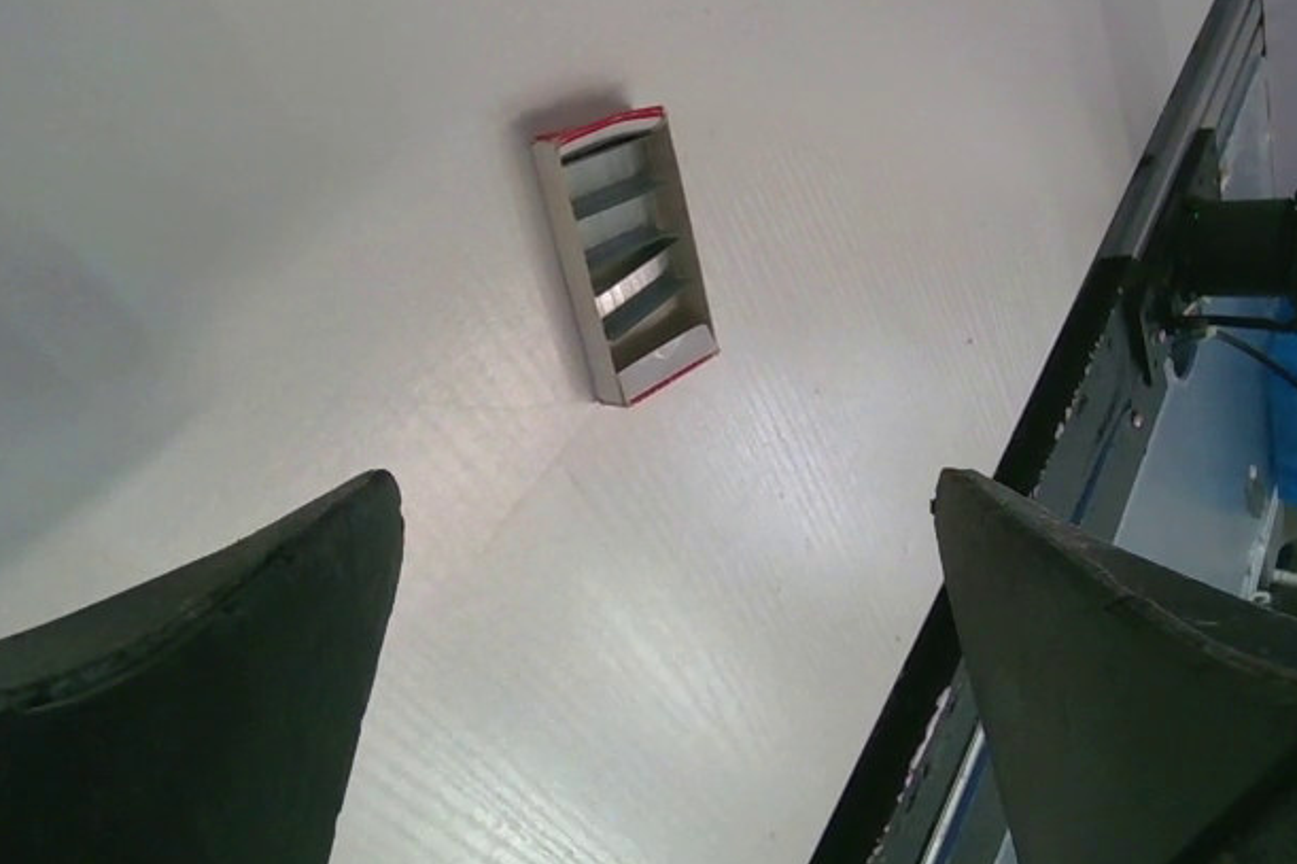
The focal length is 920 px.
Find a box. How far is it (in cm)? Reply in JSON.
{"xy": [608, 166], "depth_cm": 22.6}
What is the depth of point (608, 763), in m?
0.247
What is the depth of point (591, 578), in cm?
23.7
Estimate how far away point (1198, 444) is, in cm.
70.0
